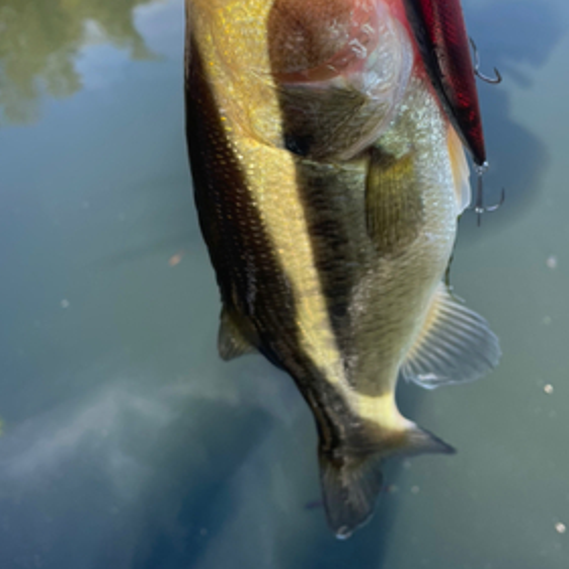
- the largemouth bass seen at <318, 146> to the treble hook seen at <480, 197> straight line (centimeters): 5
- distance camera to the treble hook seen at <480, 197> (centimeters): 25
- viewer distance to the largemouth bass (centimeters): 25
